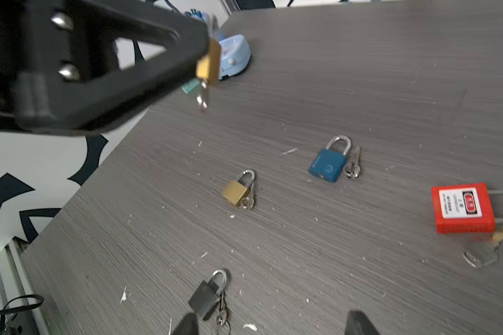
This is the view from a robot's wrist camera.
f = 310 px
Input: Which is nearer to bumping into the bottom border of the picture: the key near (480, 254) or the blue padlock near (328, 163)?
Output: The key
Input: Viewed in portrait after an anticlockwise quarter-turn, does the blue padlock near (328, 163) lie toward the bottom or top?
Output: Top
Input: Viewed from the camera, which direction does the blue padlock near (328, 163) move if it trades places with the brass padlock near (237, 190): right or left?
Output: Left
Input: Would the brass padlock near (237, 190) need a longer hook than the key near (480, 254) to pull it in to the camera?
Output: Yes
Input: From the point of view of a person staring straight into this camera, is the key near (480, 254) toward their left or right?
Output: Left
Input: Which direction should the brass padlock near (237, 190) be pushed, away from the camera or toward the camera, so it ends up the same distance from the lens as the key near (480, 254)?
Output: Toward the camera
